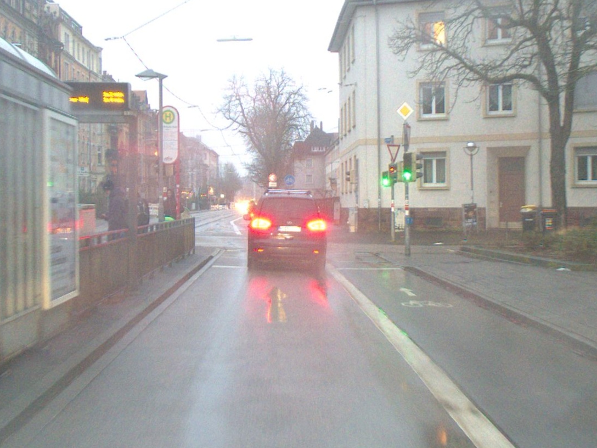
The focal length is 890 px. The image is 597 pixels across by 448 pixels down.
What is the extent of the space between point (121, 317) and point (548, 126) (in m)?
29.9

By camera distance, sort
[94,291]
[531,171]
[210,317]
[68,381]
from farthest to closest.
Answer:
[531,171] → [210,317] → [94,291] → [68,381]

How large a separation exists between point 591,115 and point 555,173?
444 cm

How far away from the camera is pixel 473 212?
1445 inches

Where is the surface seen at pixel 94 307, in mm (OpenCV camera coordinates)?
(-2465, 963, 10828)

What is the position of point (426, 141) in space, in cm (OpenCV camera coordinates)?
(580, -356, 3997)

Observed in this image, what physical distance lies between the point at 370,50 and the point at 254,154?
2846 centimetres

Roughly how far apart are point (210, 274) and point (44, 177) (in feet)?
33.8

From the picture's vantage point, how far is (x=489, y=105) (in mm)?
38966

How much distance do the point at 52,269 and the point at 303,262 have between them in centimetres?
1174

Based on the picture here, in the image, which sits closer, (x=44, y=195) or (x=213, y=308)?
(x=44, y=195)

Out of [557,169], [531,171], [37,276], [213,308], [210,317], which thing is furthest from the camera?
[531,171]

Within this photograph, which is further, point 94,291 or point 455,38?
point 455,38

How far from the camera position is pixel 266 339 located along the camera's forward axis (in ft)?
32.4

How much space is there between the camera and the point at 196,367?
825 cm

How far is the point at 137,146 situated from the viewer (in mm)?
14181

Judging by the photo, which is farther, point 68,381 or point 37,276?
point 37,276

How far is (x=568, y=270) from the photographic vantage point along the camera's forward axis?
1686cm

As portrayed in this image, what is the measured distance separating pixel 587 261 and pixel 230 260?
32.1 feet

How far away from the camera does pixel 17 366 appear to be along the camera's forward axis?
25.4 feet

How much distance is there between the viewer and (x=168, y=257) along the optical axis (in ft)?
60.3

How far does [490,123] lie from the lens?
38801 millimetres

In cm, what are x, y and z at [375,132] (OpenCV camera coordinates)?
(354, -401, 4068)
